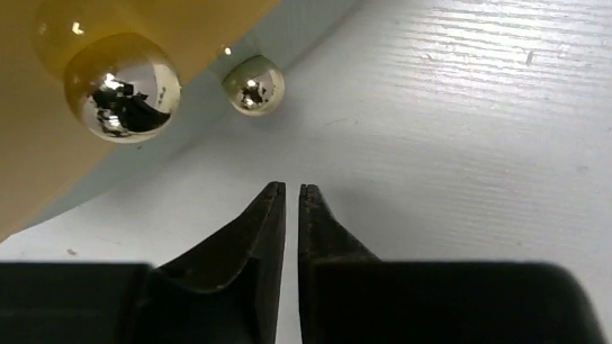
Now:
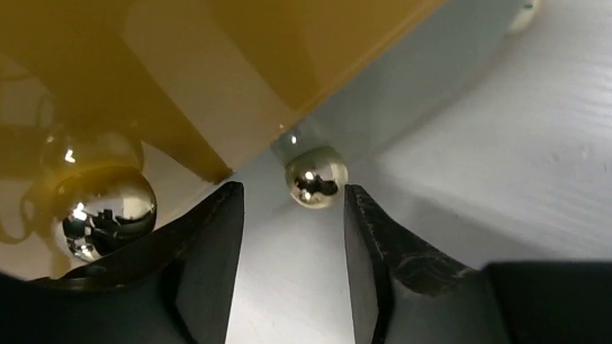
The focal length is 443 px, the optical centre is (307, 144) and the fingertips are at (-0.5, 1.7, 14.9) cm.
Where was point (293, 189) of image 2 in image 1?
[236, 96]
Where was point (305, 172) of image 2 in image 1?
[248, 80]
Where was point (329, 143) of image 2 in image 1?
[261, 51]
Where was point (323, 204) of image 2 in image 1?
[260, 111]
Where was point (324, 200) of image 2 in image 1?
[262, 107]
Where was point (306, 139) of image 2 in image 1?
[240, 49]
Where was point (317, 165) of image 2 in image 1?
[259, 73]
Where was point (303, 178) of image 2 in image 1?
[246, 85]
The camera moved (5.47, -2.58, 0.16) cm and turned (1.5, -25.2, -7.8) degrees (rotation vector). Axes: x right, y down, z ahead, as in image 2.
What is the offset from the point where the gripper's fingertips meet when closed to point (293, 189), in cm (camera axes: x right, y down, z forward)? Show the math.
In image 1: (236, 96)
Lens distortion: small
Without the rotation = (236, 96) rotated by (-1.5, 25.2, 7.8) degrees = (441, 111)
Parallax in x = 441 − 293 = 148 px
Pixels from centre = 441 − 307 = 134 px
Depth = (focal length × move right − pixels from centre × move ahead) ÷ parallax = (443 × 5.47 − 134 × 0.16) ÷ 148 = (2423.21 − 21.44) ÷ 148 = 2401.77 ÷ 148 = 16.2 cm
Right of the camera = (x − centre x) × depth ÷ focal length = (293 − 307) × 16.2 ÷ 443 = -0.5 cm
Down from the camera = (y − centre y) × depth ÷ focal length = (189 − 144) × 16.2 ÷ 443 = 1.6 cm
From the fingertips = (right, down, depth) − fingertips = (-0.5, 1.6, 16.2) − (-0.5, 1.7, 14.9) = (0.0, -0.1, 1.3) cm
Is that point where the fingertips would close? maybe
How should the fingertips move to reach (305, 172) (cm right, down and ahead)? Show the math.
In image 1: (248, 80)
Lens distortion: small
Without the rotation = (248, 80) rotated by (-1.5, 25.2, 7.8) degrees = (456, 96)
Parallax in x = 456 − 305 = 151 px
Pixels from centre = 456 − 307 = 149 px
Depth = (focal length × move right − pixels from centre × move ahead) ÷ parallax = (443 × 5.47 − 149 × 0.16) ÷ 151 = (2423.21 − 23.84) ÷ 151 = 2399.37 ÷ 151 = 15.9 cm
Right of the camera = (x − centre x) × depth ÷ focal length = (305 − 307) × 15.9 ÷ 443 = -0.1 cm
Down from the camera = (y − centre y) × depth ÷ focal length = (172 − 144) × 15.9 ÷ 443 = 1.0 cm
From the fingertips = (right, down, depth) − fingertips = (-0.1, 1.0, 15.9) − (-0.5, 1.7, 14.9) = (0.4, -0.7, 1.0) cm
Is that point where the fingertips would close? maybe
